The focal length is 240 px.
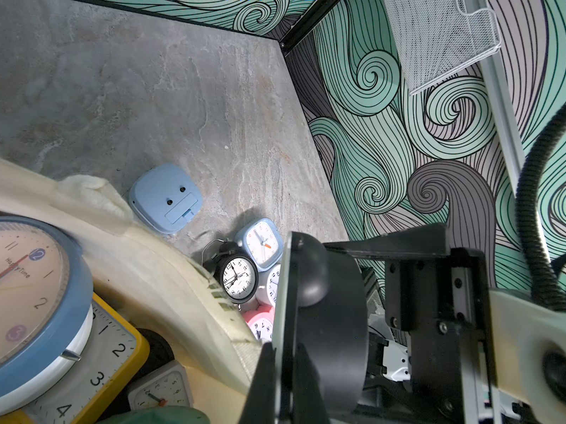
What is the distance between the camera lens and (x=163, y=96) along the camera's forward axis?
1.420 feet

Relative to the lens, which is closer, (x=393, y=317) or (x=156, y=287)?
(x=393, y=317)

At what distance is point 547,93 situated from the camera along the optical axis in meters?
0.462

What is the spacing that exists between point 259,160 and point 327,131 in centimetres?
31.4

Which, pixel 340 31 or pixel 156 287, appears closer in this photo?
pixel 156 287

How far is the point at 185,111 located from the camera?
0.457 metres

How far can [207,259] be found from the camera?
429 millimetres

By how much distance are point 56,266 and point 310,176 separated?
0.571m

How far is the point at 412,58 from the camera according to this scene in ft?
1.663

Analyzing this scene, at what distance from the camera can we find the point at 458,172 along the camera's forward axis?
0.594 meters

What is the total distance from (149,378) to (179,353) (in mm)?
41

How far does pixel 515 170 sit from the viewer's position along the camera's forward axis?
50.4 centimetres

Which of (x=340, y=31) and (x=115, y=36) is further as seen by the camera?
(x=340, y=31)

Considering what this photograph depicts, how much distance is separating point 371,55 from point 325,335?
2.311 feet

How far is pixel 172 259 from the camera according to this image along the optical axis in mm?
159

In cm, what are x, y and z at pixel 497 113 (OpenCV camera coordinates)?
(43.5, -18.8, 49.0)

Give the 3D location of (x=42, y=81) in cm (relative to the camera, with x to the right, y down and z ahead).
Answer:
(-32.7, -16.7, 32.2)
